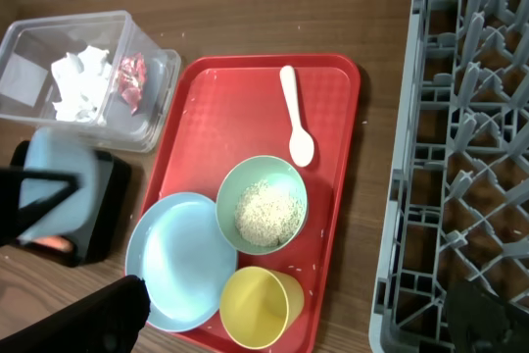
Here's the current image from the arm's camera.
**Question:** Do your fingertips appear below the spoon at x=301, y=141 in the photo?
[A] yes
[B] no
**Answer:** A

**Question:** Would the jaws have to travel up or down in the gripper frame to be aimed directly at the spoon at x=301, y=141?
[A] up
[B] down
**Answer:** B

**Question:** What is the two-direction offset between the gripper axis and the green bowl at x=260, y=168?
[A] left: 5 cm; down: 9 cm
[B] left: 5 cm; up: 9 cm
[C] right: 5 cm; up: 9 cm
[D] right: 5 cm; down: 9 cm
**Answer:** A

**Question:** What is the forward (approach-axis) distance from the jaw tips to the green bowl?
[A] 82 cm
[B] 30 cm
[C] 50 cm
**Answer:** B

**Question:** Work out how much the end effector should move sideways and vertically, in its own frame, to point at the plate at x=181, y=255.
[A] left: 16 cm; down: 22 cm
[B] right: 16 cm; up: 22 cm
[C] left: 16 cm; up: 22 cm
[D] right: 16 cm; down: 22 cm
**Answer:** A

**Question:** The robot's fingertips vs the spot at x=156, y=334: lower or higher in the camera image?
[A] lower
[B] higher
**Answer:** B

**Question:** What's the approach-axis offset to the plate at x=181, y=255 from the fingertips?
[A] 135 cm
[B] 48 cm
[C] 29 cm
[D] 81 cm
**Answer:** C

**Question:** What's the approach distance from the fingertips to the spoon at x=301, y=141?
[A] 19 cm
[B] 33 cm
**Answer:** B

